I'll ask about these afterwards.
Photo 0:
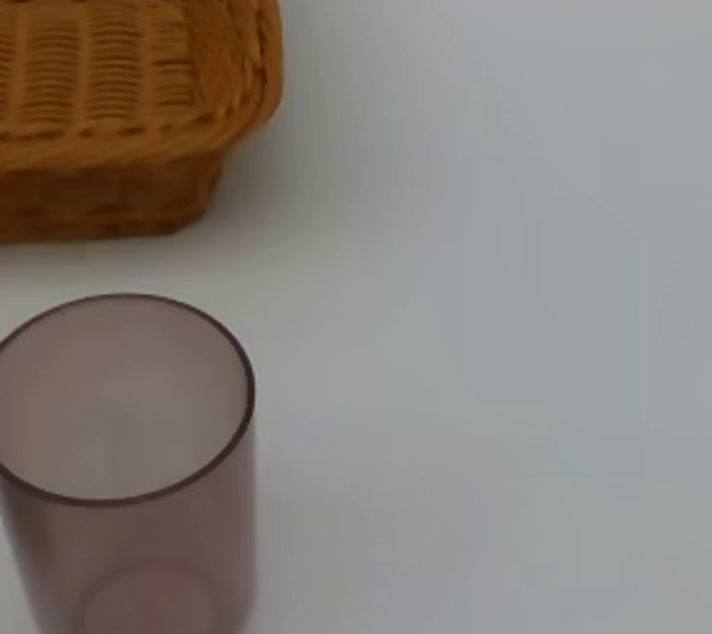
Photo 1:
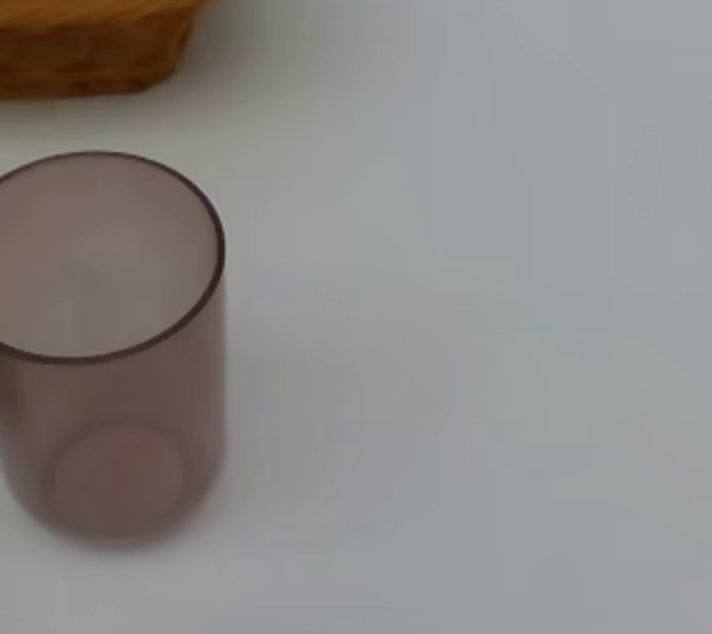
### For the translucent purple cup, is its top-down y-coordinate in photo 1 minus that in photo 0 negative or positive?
negative

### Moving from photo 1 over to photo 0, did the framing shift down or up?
up

